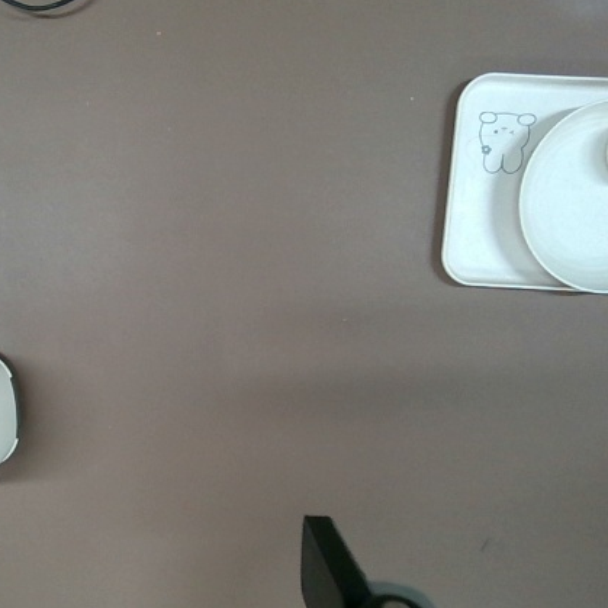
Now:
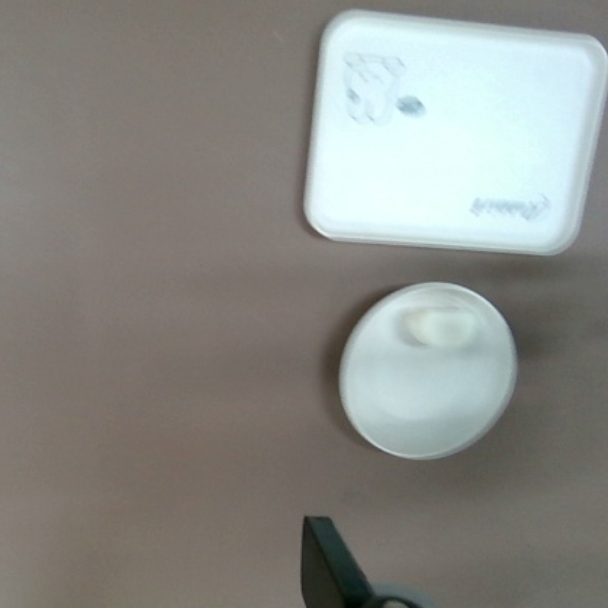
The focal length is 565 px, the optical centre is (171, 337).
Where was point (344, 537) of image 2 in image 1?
[480, 587]
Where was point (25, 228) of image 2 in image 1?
[174, 279]
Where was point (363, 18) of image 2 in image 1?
[498, 80]
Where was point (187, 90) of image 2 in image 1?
[328, 150]
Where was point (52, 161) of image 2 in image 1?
[201, 218]
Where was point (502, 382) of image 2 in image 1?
out of view
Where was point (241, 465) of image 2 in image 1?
[375, 509]
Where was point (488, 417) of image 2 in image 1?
out of view
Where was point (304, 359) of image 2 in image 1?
[438, 404]
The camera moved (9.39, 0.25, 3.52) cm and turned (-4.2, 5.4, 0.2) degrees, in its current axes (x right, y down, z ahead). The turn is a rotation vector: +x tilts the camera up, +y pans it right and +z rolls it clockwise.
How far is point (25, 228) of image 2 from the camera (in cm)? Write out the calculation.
Match in image 1: (174, 279)
Lens distortion: small
Corrected for the turn = (174, 279) rotated by (4.2, -5.4, -0.2) degrees = (120, 236)
Disparity in x = 120 − 25 = 95 px
Pixels from centre = 120 − 171 = -51 px
Depth = (focal length × move right − pixels from centre × move ahead) / disparity = (565 × 9.39 − (-51) × 3.52) / 95 = (5305.35 − (-179.52)) / 95 = 5484.87 / 95 = 57.7 cm
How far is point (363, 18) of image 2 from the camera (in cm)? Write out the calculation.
Match in image 1: (498, 80)
Lens distortion: small
Corrected for the turn = (498, 80) rotated by (4.2, -5.4, -0.2) degrees = (440, 41)
Disparity in x = 440 − 363 = 77 px
Pixels from centre = 440 − 171 = 269 px
Depth = (focal length × move right − pixels from centre × move ahead) / disparity = (565 × 9.39 − 269 × 3.52) / 77 = (5305.35 − 946.88) / 77 = 4358.47 / 77 = 56.6 cm
